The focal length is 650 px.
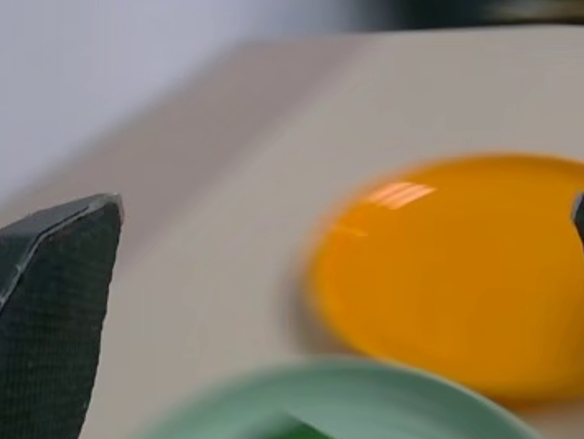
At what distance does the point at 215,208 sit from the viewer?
475 mm

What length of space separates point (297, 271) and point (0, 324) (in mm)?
323

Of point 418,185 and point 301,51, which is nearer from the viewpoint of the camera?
point 418,185

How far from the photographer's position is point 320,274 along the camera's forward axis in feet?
1.180

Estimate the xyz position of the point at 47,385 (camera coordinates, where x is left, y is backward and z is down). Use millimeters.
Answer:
(28, -75, 19)

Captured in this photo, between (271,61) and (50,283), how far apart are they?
0.720 m

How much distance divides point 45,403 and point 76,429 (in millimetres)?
13

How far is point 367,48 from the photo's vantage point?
74.7 centimetres

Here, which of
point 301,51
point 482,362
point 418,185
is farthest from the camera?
point 301,51

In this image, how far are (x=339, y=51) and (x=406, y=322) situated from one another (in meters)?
0.498

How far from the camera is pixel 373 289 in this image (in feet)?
1.145

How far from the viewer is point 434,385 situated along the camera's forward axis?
26.8cm

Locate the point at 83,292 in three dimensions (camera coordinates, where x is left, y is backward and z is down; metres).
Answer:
(0.028, -0.087, 0.010)

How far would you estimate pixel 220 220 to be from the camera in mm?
458

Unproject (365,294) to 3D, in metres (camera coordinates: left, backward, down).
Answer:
(-0.038, -0.347, 0.039)

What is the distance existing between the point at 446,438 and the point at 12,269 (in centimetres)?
22.1

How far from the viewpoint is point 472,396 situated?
259 millimetres

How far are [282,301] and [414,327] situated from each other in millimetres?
79

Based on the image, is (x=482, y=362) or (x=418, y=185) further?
(x=418, y=185)

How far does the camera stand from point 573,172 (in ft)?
1.266

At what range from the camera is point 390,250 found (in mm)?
377

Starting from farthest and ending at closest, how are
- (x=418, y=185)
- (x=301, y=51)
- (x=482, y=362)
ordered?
1. (x=301, y=51)
2. (x=418, y=185)
3. (x=482, y=362)
